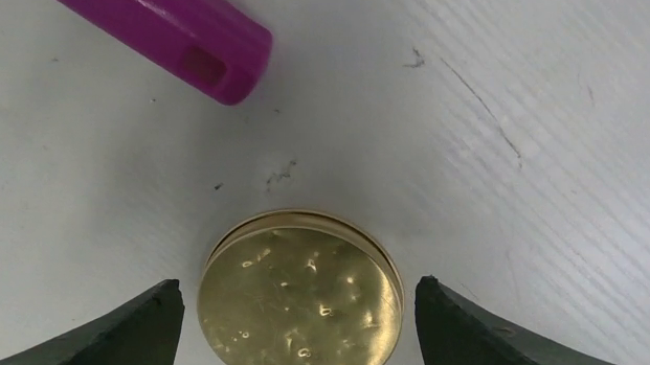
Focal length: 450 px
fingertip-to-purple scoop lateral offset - 1.5 inches left.
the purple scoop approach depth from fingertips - 1.8 inches.
